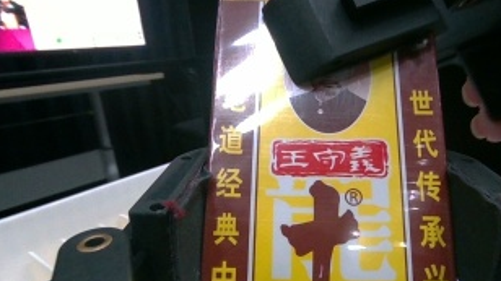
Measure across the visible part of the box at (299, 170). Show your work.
Physical span ≈ 5.3 cm
Edge pixels: (210, 170), (444, 170)
Span in pixels = 444 - 210 = 234 px
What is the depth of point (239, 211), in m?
0.076
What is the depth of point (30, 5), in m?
1.333
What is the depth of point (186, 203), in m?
0.068
